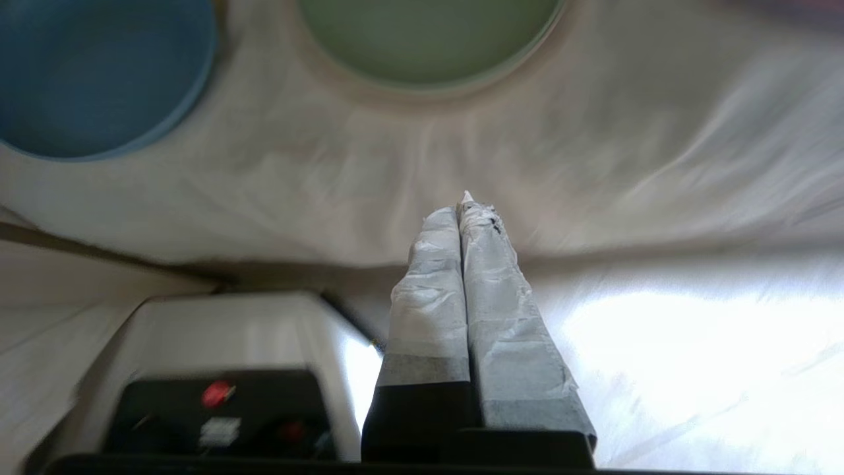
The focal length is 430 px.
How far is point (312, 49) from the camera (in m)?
0.314
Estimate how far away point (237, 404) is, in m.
0.522
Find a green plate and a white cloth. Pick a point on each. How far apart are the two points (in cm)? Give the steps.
Green plate: pixel (417, 43), depth ≈ 30.0 cm
White cloth: pixel (655, 140), depth ≈ 30.2 cm
Difference in the image plane ≈ 18.3 cm
Depth difference = 30.2 − 30.0 = 0.2 cm
Distance = √(difference in the image plane² + depth difference²) = √(18.3² + 0.2²) = 18.3 cm
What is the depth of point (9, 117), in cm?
33.0
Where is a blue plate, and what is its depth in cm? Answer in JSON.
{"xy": [107, 60], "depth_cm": 34.8}
